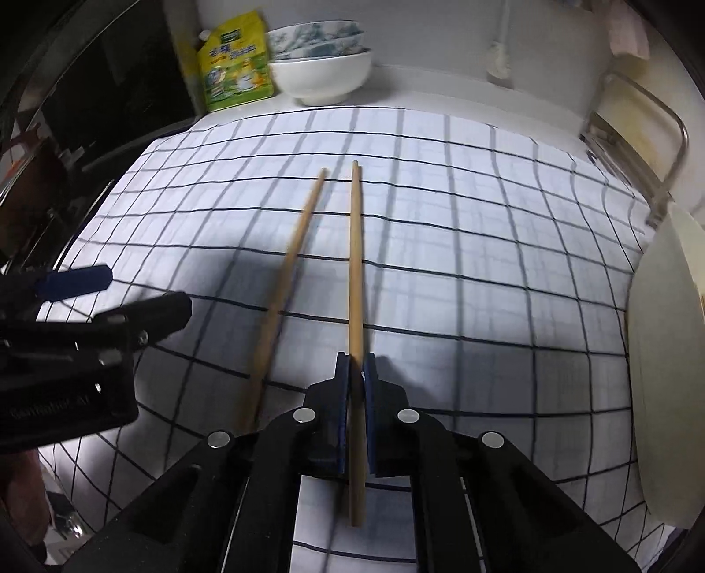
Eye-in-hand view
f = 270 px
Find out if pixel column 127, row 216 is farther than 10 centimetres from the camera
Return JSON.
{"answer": true}

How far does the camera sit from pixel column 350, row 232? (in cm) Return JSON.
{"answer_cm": 17.2}

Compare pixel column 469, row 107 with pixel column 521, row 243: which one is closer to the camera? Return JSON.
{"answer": "pixel column 521, row 243"}

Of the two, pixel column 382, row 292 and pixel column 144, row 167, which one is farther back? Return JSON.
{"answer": "pixel column 144, row 167"}

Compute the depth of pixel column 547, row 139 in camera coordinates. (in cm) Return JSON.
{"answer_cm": 26.5}

